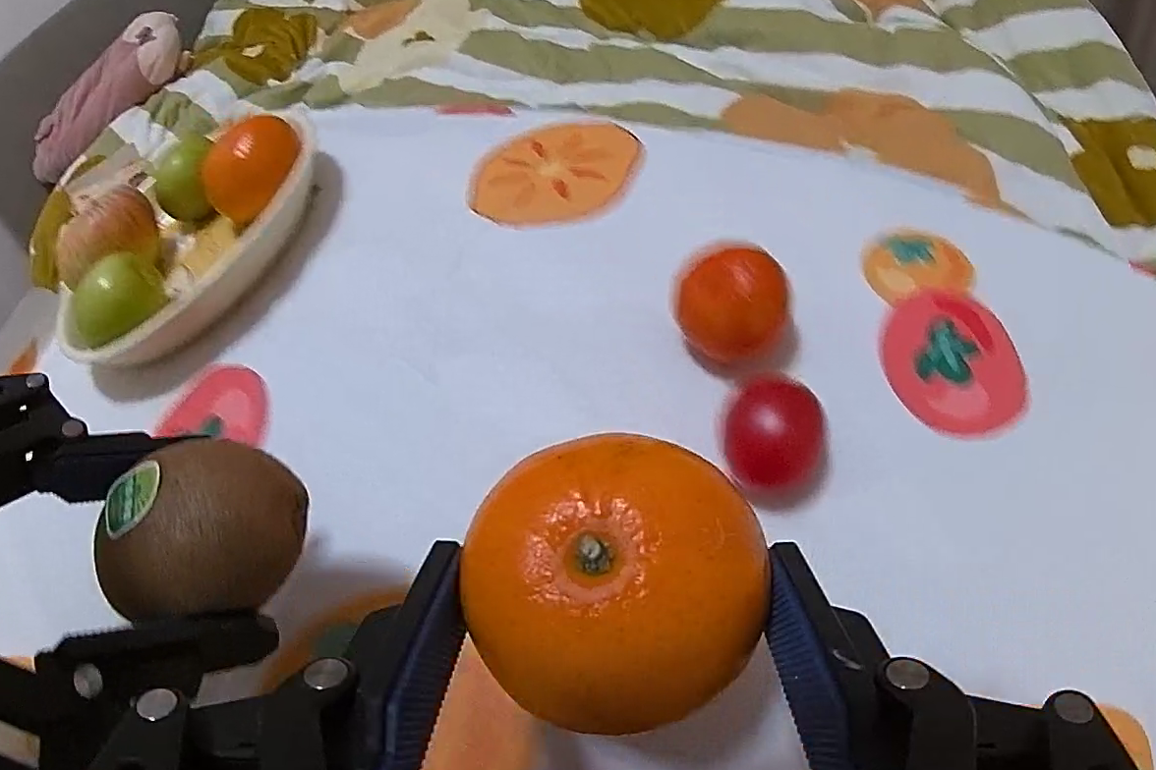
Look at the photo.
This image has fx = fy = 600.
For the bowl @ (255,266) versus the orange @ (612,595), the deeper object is the bowl.
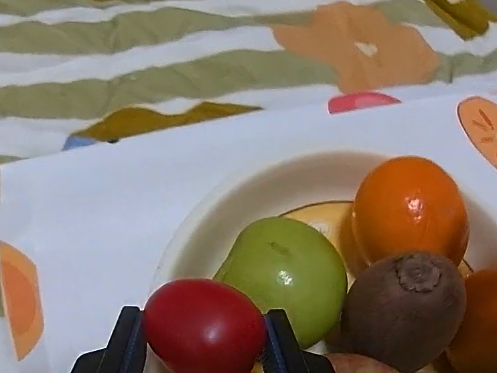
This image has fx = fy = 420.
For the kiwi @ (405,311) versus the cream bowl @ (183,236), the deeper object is the cream bowl.
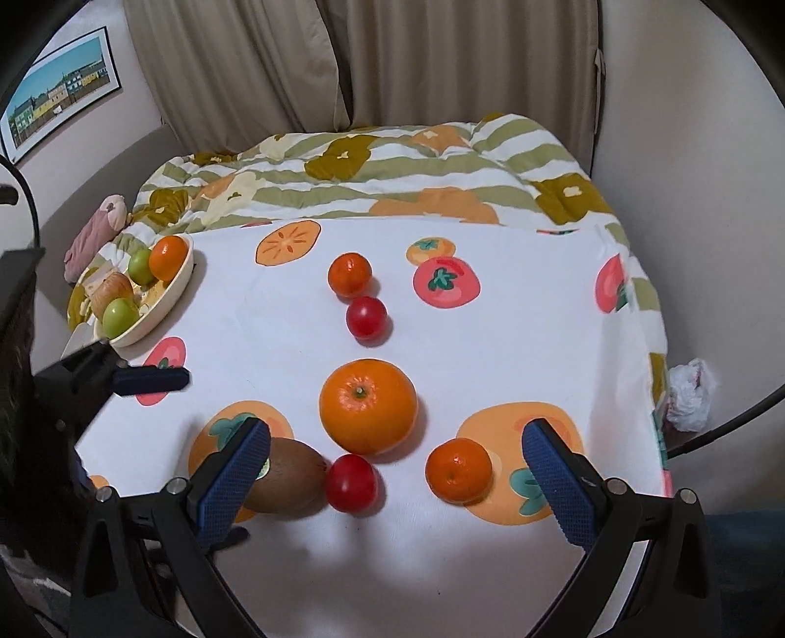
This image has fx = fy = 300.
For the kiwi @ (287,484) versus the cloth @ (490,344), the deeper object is the cloth.
